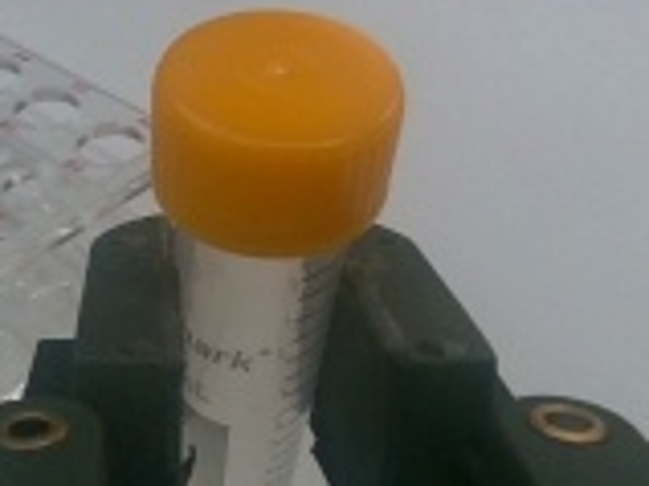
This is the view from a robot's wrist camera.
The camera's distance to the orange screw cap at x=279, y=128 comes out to 2.5 inches.
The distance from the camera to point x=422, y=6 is 16.8 inches.
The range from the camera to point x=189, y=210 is 2.7 inches.
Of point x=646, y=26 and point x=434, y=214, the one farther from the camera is point x=646, y=26.
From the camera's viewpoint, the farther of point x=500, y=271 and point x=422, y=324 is point x=500, y=271.
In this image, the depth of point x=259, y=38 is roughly 2.8 inches.
